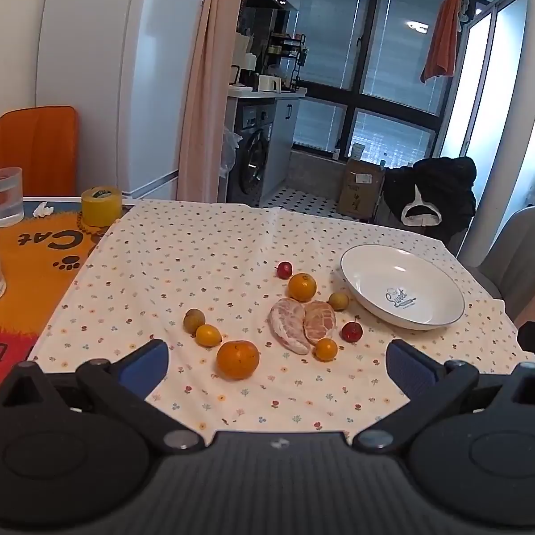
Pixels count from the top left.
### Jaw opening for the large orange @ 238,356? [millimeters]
42 mm

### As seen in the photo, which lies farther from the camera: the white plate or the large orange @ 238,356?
the white plate

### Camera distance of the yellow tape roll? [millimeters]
524 mm

